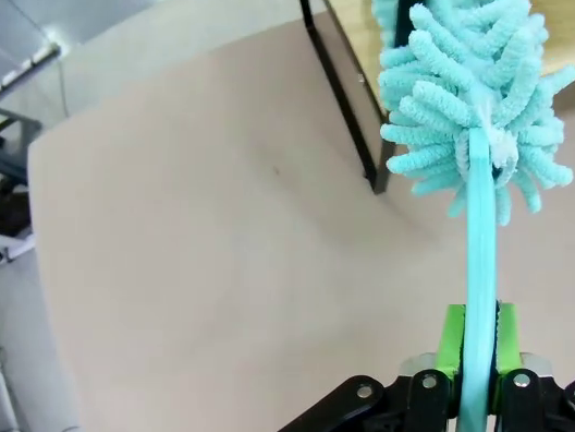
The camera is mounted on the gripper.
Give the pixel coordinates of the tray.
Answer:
I'd need a view that shows the tray, and this one doesn't.
